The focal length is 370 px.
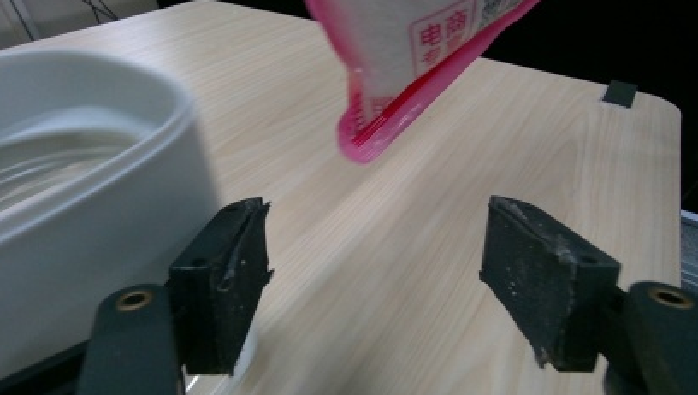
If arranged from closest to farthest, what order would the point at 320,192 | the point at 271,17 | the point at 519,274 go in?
the point at 519,274 < the point at 320,192 < the point at 271,17

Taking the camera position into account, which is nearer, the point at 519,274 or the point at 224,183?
the point at 519,274

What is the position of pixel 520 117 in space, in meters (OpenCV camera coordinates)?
(0.133, -0.062, 0.285)

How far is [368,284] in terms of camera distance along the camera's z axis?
16.9 cm

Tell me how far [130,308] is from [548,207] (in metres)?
0.209

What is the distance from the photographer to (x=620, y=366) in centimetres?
6.3

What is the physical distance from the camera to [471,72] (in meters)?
0.349

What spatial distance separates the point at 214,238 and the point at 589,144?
270 millimetres

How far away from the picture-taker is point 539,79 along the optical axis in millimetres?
339

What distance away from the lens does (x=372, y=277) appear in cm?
17.2

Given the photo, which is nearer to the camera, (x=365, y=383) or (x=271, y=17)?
(x=365, y=383)

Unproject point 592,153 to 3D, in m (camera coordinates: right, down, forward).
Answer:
(0.164, -0.030, 0.249)

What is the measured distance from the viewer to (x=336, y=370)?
5.50 inches

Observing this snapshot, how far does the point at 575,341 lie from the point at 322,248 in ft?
0.415

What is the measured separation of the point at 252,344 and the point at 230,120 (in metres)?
0.183

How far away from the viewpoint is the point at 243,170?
0.232 metres

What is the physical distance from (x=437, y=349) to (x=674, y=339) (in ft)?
0.331

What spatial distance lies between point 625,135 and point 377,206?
0.198 m

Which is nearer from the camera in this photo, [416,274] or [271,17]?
[416,274]

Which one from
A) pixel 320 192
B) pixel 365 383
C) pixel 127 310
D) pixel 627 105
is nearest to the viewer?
pixel 127 310

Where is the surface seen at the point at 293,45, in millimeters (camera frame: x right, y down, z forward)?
(-61, -166, 404)

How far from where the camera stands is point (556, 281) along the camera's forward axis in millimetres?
72

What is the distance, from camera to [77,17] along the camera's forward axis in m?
1.329
